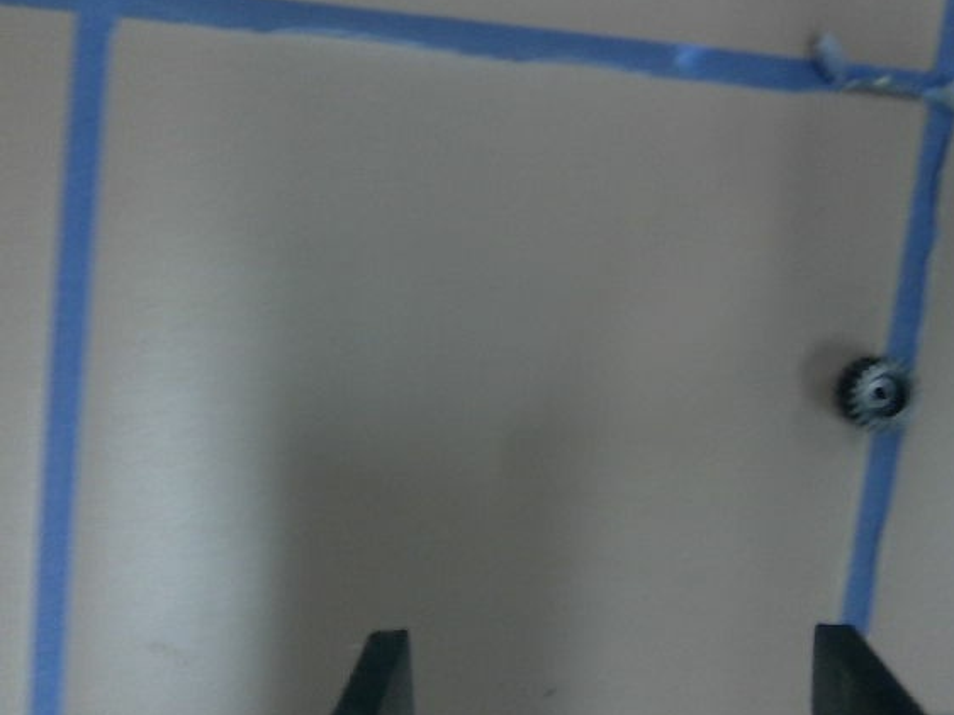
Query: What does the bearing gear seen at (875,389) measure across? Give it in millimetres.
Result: Around 24 mm.
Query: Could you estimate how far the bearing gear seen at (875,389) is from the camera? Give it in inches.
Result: Around 9.6 in.
